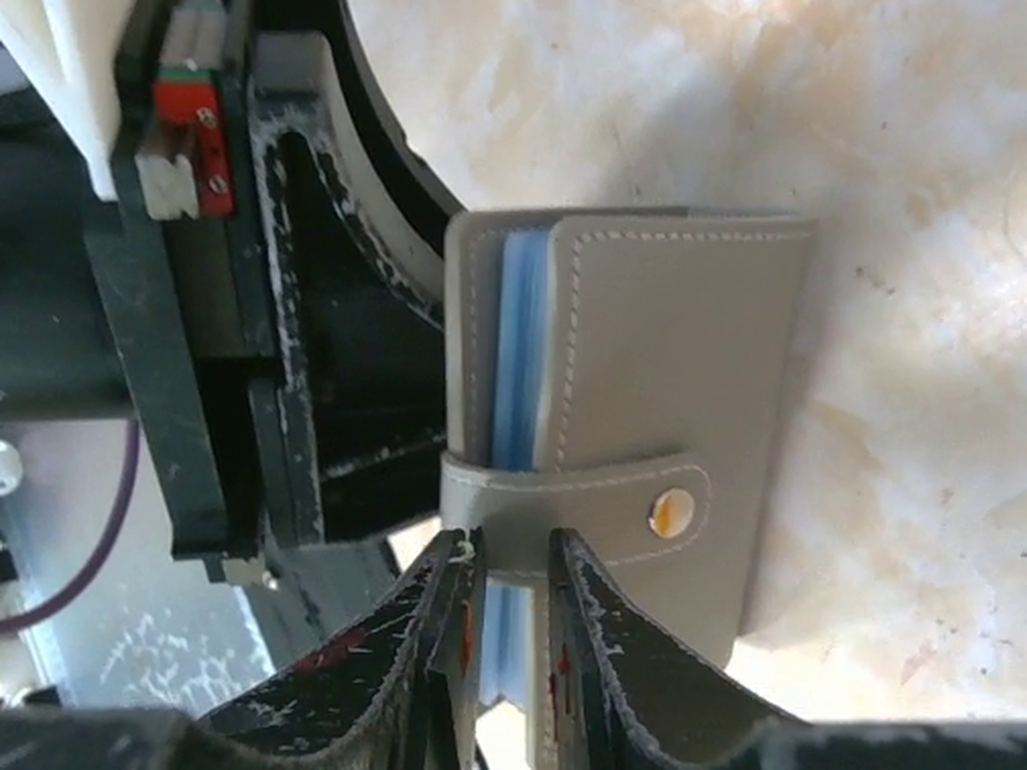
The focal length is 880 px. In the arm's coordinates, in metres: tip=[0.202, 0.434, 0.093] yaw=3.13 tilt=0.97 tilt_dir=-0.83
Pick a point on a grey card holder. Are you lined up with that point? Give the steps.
Grey card holder: at (672, 281)
Going straight down, the gripper lands at: (523, 544)
Gap right in the image: about 0.009 m
Gap up in the image: about 0.044 m
Image right, in the arm's axes = (cos(yaw), sin(yaw)) = (cos(3.13), sin(3.13)) = (-1.000, 0.012)
Image up, in the arm's axes = (-sin(yaw), cos(yaw)) = (-0.012, -1.000)
Move = gap right * image right + gap up * image up = 0.009 * (-1.000, 0.012) + 0.044 * (-0.012, -1.000) = (-0.010, -0.044) m
New position = tip + move = (0.202, 0.434) + (-0.010, -0.044) = (0.192, 0.390) m
Distance to move = sqrt((-0.010)^2 + (-0.044)^2) = 0.045 m
Lined up (within 0.02 m)? 0.045 >= 0.02, so no
